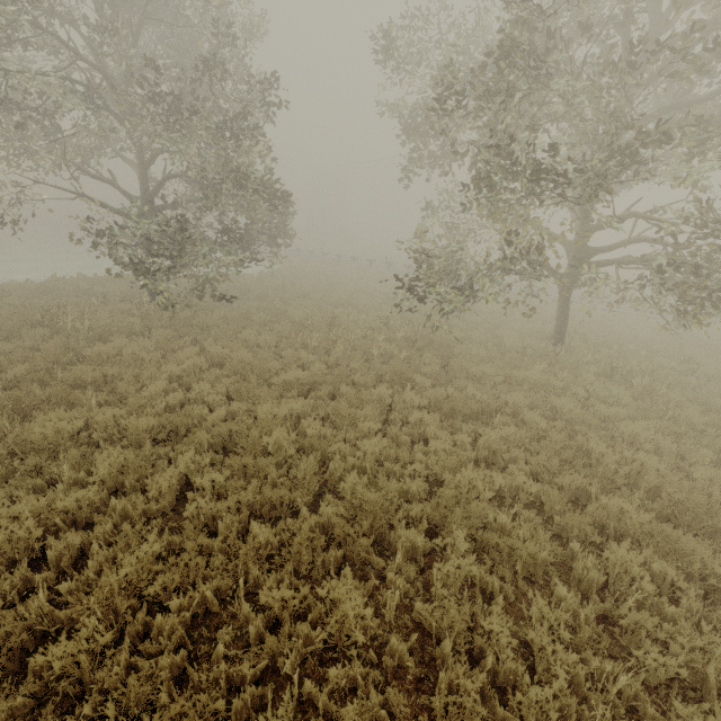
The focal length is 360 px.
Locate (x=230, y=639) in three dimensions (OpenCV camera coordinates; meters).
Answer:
(-1.31, 2.81, 3.63)

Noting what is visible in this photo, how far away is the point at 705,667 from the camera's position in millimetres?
3477

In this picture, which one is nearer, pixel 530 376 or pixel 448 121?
pixel 530 376

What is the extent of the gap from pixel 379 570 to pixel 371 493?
93 centimetres

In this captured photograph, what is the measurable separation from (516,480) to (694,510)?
8.07ft

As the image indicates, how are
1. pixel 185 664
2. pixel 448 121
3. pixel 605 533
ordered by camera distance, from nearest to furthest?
pixel 185 664, pixel 605 533, pixel 448 121

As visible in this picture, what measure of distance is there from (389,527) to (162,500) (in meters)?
3.24

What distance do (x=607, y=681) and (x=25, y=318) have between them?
15745 millimetres

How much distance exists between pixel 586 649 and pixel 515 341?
10.3 metres

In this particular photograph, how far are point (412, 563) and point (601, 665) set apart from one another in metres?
2.04

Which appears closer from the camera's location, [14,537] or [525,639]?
[525,639]

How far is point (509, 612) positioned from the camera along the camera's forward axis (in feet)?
13.6

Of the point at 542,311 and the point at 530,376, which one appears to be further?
the point at 542,311

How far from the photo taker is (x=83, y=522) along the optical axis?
15.4 feet

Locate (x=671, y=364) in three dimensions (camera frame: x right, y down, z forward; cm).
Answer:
(982, 12, 1136)

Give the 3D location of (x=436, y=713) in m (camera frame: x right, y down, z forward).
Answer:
(0.66, 3.06, 3.12)

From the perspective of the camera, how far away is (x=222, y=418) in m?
7.40

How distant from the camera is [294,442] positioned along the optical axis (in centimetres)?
673

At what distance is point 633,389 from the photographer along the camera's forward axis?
9867 millimetres

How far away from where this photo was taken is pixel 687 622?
12.7ft

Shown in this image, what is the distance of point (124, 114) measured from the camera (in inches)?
476

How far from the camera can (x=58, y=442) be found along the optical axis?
5945 mm

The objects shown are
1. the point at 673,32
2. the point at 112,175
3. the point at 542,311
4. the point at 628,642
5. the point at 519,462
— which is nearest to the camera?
the point at 628,642
